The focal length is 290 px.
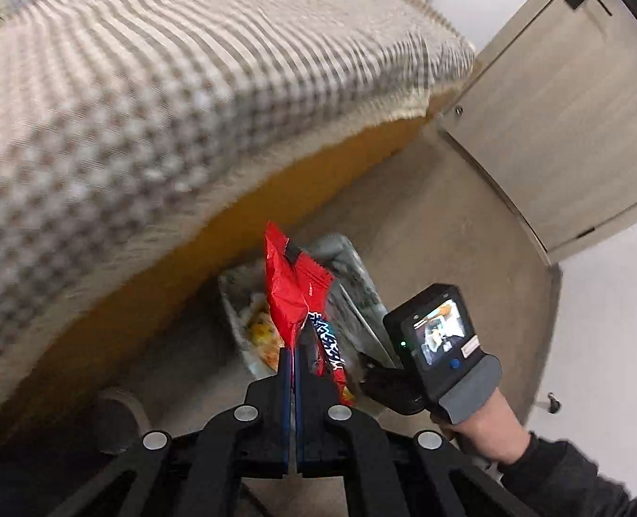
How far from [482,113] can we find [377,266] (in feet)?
2.541

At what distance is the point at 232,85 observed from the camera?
132mm

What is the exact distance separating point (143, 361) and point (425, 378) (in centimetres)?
45.4

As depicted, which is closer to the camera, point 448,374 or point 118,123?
point 118,123

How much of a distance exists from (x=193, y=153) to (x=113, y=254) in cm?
6.7

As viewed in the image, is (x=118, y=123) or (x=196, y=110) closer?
(x=118, y=123)

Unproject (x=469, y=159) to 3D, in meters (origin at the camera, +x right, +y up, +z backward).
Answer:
(0.640, 0.425, -1.071)

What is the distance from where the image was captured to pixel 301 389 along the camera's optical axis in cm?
9.0

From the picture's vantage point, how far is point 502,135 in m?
0.884

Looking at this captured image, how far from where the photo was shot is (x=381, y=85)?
0.753 ft

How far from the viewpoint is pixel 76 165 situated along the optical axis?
86mm

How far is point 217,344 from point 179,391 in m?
0.114

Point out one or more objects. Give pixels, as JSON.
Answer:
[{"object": "red wrapper", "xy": [292, 288]}]

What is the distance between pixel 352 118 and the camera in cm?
23.9

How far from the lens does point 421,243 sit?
2.545 feet

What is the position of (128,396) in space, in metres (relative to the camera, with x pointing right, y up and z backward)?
(-0.315, -0.227, -0.374)

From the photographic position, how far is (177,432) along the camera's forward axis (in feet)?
1.327

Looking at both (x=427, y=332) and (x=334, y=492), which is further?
(x=334, y=492)
